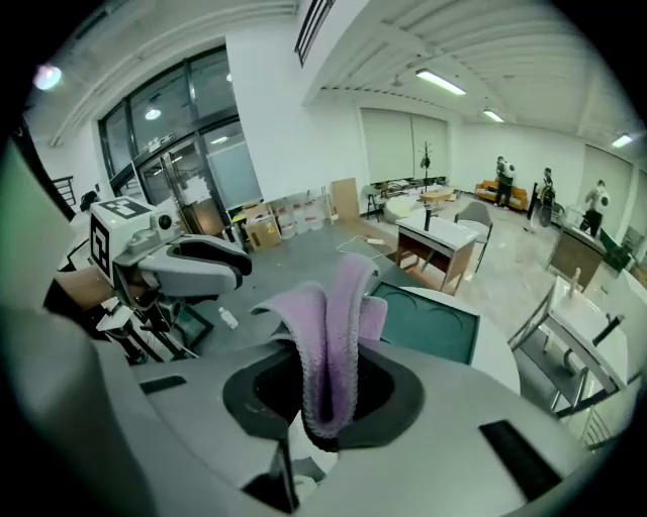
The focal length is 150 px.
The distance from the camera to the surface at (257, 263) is 7.1 feet.
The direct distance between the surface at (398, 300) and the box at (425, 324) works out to 0.3 feet.
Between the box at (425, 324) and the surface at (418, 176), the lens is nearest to the box at (425, 324).
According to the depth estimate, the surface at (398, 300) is 1.1 feet from the camera.
